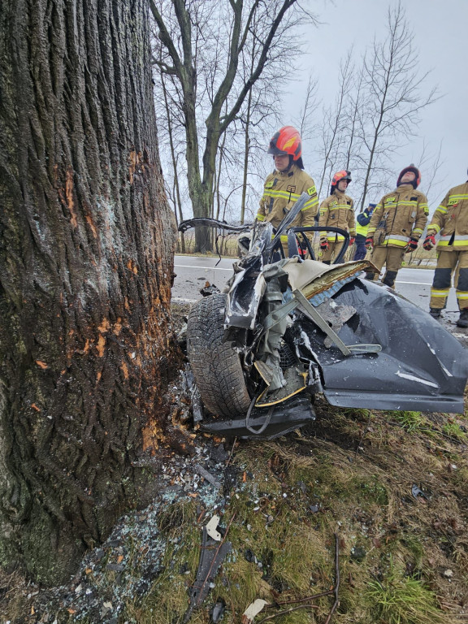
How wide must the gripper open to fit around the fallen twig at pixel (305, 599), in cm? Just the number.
0.9
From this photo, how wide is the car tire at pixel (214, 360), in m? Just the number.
0.210
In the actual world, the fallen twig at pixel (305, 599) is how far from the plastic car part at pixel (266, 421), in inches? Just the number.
24.6
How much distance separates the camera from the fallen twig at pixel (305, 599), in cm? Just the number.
120.3
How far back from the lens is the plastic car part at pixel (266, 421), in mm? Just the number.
1491
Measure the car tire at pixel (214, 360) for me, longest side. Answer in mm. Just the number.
532
